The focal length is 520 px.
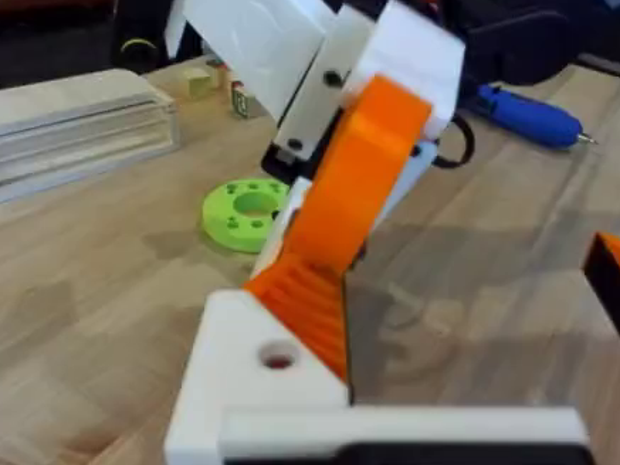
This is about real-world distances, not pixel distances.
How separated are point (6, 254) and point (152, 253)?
4.22 inches

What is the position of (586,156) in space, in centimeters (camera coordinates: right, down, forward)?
(33.5, -9.2, 60.2)

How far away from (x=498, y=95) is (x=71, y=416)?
57.0cm

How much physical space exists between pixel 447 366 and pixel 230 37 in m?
0.246

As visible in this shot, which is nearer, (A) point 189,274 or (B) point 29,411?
(B) point 29,411

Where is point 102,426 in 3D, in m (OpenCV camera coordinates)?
(-0.117, 0.110, 0.305)

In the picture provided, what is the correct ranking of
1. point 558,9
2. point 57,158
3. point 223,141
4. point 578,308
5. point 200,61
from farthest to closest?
point 200,61
point 223,141
point 57,158
point 578,308
point 558,9

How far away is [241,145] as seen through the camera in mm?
572

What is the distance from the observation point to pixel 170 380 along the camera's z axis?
0.331 metres

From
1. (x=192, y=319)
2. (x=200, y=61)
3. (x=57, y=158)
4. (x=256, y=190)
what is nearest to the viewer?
(x=192, y=319)

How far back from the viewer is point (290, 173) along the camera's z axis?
10.01 inches

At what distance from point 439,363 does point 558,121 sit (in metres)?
0.385

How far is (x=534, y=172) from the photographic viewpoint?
0.563 meters

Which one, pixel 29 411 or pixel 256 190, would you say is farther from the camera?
pixel 256 190

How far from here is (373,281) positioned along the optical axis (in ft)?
1.343

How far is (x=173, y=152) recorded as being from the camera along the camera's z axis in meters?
0.549

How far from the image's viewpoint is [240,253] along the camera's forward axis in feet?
1.411

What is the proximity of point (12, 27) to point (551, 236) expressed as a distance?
3.653 metres

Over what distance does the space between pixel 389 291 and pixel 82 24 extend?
3.678 metres

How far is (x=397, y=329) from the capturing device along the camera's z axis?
371 millimetres

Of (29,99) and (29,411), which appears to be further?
(29,99)

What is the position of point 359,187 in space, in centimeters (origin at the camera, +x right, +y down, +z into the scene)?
(1.4, -1.2, 14.3)

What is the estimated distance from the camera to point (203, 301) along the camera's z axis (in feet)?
1.258
